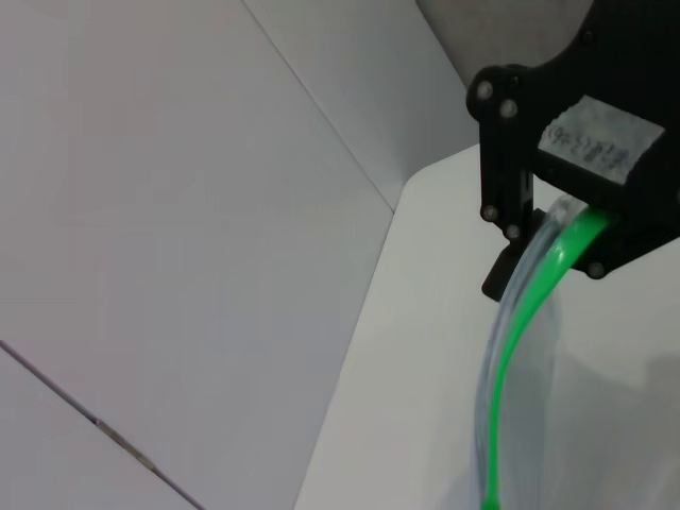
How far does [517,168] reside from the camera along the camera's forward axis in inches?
7.48

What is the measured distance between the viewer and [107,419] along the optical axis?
382mm

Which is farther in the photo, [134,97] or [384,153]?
[384,153]

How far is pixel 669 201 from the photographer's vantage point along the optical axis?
17.2cm

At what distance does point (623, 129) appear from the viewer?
0.562 ft

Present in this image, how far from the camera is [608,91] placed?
0.558ft

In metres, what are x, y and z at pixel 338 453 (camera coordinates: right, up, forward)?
(0.004, -0.148, 0.491)

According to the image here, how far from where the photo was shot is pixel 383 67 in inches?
30.65

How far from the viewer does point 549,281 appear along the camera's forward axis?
0.570 ft

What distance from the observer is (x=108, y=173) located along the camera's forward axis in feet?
1.41

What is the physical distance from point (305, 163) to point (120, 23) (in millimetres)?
201

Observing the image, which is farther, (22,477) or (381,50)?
(381,50)

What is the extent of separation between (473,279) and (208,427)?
0.25m

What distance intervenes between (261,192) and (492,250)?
0.20 meters

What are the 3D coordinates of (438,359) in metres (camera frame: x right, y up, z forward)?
(0.081, -0.079, 0.498)

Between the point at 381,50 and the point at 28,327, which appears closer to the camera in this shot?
the point at 28,327

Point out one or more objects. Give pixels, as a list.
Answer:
- green document bag (523, 404)

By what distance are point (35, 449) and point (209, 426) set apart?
4.73 inches
